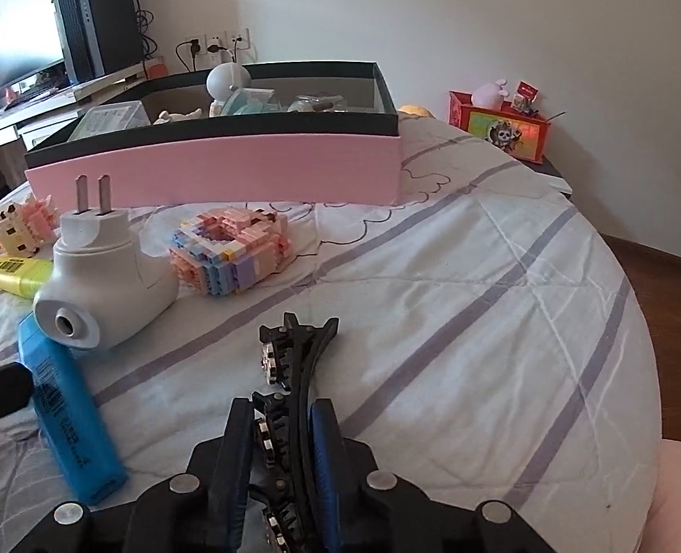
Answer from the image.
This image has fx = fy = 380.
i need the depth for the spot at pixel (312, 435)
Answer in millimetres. 99 mm
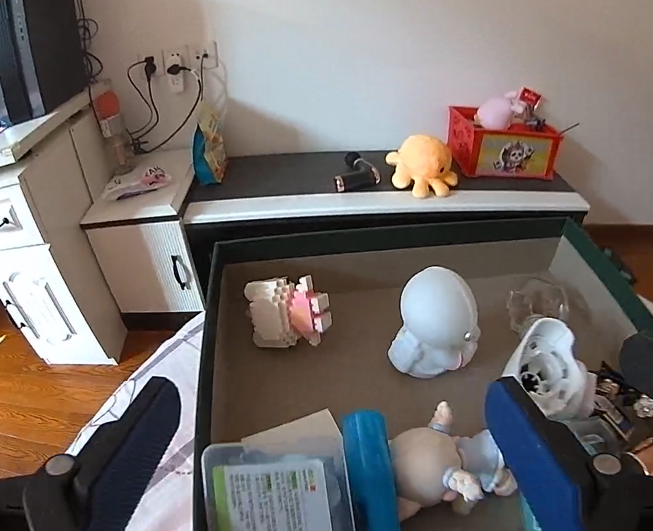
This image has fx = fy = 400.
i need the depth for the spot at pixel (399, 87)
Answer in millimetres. 1148 mm
